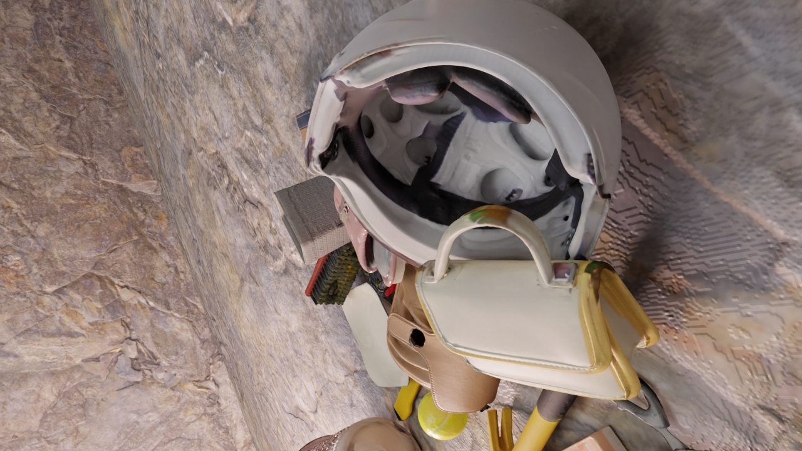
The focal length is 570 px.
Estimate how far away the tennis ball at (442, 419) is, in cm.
75.2
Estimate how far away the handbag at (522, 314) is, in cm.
42.4
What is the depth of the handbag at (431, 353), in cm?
62.3
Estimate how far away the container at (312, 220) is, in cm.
79.3
